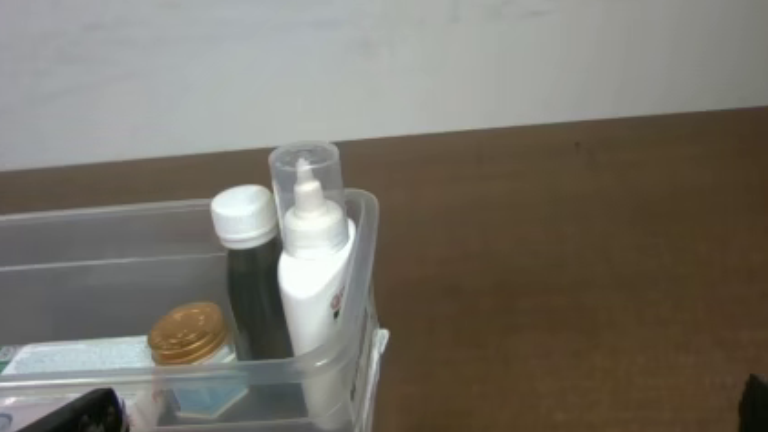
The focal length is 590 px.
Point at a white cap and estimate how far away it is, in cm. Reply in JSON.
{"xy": [241, 205], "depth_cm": 28.3}
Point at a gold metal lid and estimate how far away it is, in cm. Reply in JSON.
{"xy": [185, 339], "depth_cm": 29.8}
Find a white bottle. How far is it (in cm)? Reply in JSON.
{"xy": [318, 226], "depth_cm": 26.1}
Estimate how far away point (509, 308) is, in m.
0.372
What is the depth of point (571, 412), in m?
0.299
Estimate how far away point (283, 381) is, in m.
0.213
